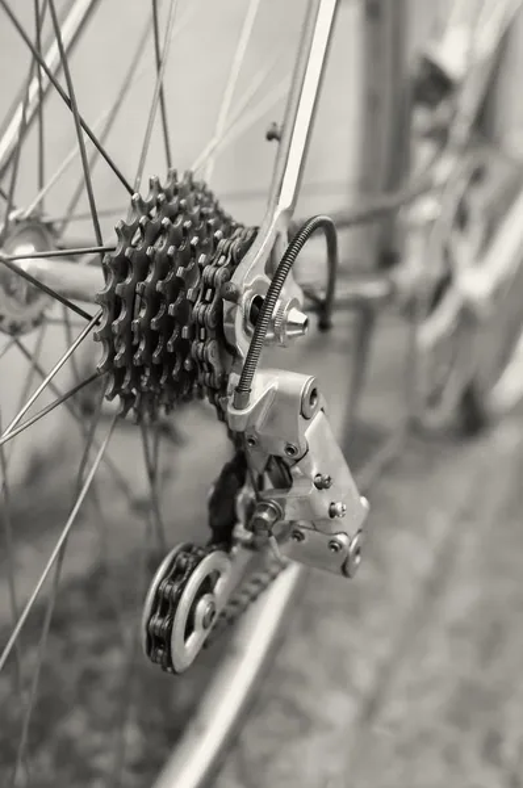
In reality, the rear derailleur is 6.7 cm wide.
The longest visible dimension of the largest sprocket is 9.5 cm.
